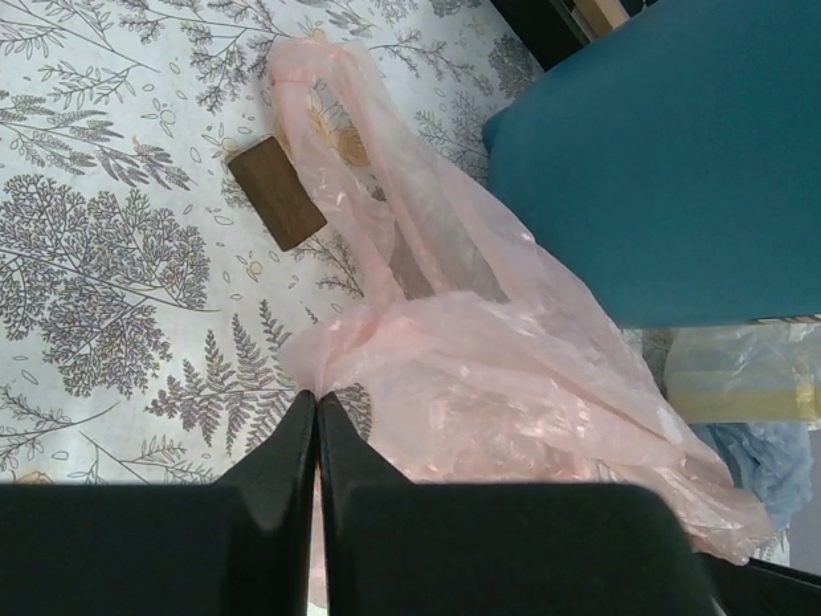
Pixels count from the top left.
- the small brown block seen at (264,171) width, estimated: 1.2 inches.
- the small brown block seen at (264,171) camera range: 12.6 inches.
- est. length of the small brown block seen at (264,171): 2.3 inches.
